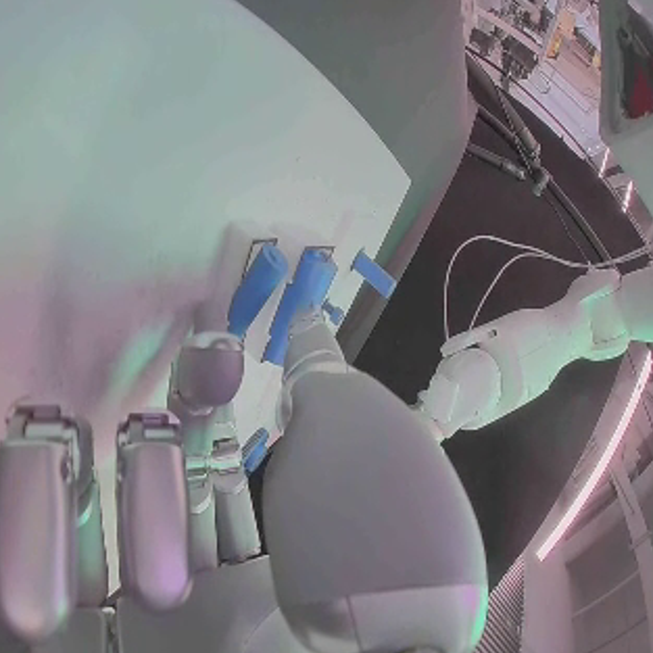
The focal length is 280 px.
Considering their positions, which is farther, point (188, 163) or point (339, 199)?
point (339, 199)

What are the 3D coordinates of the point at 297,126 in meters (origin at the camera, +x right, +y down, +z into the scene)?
(-0.010, -0.076, 0.124)

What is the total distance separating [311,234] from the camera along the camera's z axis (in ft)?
0.61

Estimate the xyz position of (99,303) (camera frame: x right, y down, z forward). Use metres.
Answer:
(-0.073, -0.009, 0.073)

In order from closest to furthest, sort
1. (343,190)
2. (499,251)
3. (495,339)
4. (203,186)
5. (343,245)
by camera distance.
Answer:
(203,186) < (343,190) < (343,245) < (495,339) < (499,251)

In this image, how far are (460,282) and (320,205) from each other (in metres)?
0.66

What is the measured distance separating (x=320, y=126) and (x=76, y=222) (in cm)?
12.0

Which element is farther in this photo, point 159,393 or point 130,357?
point 159,393

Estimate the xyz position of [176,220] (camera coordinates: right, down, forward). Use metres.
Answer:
(-0.051, -0.032, 0.090)

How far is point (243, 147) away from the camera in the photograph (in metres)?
0.10

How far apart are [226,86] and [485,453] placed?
1.12 metres

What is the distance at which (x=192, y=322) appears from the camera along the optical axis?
121 mm

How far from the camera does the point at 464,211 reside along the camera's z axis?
69.4 cm

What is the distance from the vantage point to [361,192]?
0.23 m

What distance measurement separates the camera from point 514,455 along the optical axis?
0.88 meters

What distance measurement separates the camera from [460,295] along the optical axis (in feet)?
2.44

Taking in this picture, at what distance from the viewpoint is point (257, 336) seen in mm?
162

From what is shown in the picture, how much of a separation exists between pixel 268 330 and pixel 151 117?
0.11 m

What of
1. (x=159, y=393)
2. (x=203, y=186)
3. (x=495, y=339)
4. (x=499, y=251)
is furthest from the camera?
(x=499, y=251)

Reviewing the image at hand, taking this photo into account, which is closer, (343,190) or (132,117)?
(132,117)

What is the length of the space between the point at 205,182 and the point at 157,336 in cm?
5.4

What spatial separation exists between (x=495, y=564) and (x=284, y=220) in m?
1.37

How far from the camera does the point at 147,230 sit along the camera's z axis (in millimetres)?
80
